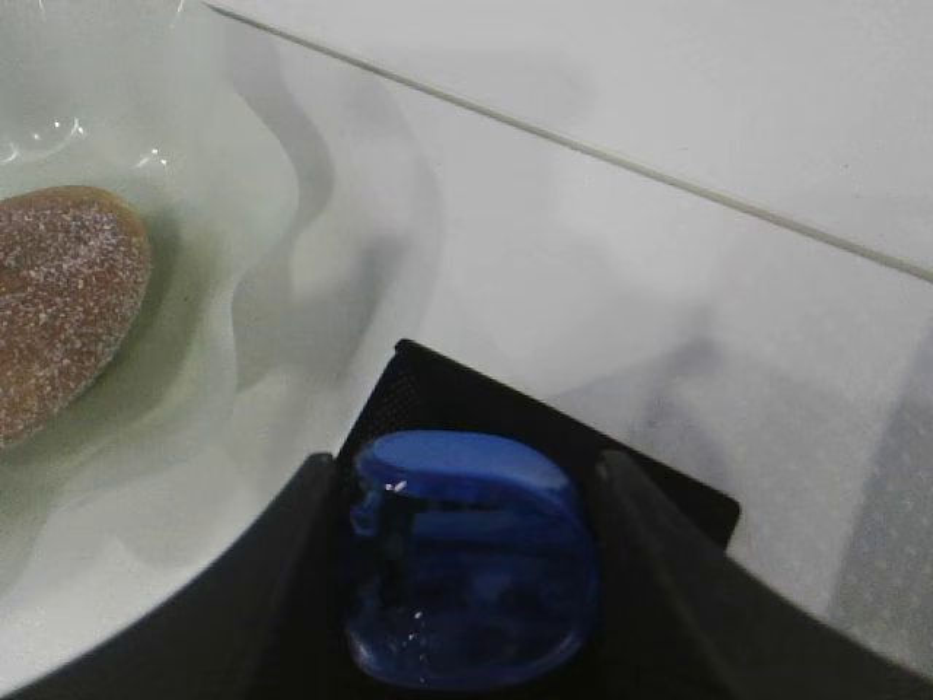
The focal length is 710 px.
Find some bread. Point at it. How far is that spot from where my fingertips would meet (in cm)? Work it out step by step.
Where the fingertips would meet: pixel (462, 472), depth ≈ 12.1 cm
Bread: pixel (76, 254), depth ≈ 22.2 cm
Forward = object depth − fingertip depth = 22.2 − 12.1 = 10.1 cm
Right of the fingertips ≈ -12.0 cm
Down from the fingertips ≈ -4.6 cm
Total distance = √(forward² + right² + down²) = √(10.1² + (-12.0)² + (-4.6)²) = 16.3 cm
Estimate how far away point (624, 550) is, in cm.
9.2
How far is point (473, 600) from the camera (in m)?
0.11
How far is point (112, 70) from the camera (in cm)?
26.8
